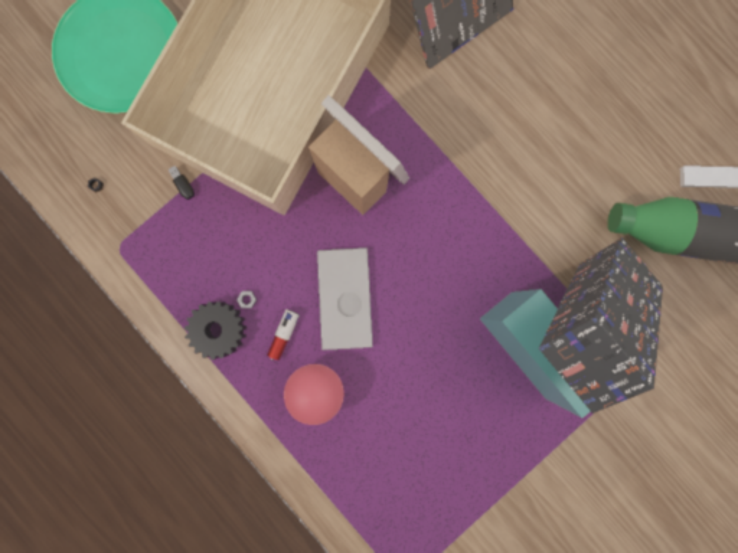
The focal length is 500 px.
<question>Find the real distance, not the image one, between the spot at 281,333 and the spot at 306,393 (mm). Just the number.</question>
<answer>73</answer>
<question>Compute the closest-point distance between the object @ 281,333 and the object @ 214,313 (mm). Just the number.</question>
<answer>27</answer>
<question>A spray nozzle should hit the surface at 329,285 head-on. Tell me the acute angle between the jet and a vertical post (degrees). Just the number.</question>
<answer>0</answer>
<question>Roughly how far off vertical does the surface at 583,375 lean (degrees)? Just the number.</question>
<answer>50</answer>
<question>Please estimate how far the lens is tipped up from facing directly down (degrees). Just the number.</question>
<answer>3</answer>
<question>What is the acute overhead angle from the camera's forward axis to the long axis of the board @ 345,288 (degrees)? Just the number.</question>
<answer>2</answer>
